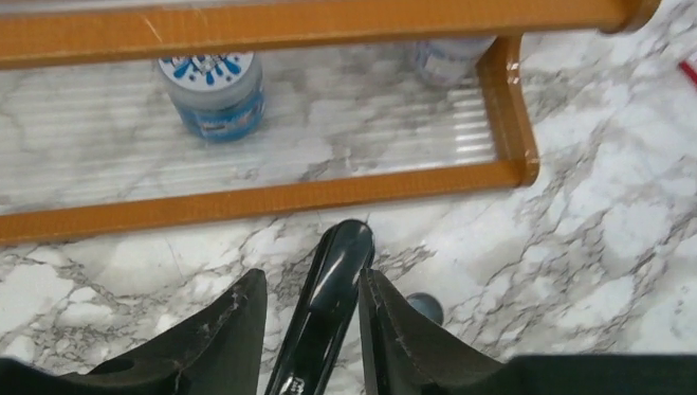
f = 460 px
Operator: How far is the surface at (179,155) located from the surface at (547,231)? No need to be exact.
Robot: 29 cm
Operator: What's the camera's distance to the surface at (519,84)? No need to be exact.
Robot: 36 cm
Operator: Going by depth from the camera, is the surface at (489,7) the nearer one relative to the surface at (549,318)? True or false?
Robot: True
